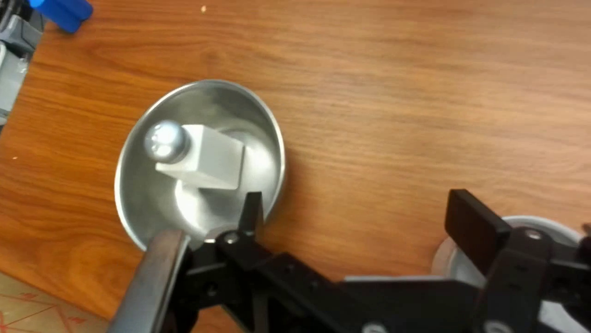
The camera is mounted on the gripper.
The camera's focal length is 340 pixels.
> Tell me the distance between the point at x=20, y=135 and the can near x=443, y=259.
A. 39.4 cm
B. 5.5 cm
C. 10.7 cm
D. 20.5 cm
A
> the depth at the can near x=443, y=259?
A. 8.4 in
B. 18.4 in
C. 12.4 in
A
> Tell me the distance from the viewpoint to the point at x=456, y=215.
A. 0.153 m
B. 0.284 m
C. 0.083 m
A
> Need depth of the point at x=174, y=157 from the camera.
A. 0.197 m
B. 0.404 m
A
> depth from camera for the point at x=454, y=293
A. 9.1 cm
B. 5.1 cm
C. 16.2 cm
A
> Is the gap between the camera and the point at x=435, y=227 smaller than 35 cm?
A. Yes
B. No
A
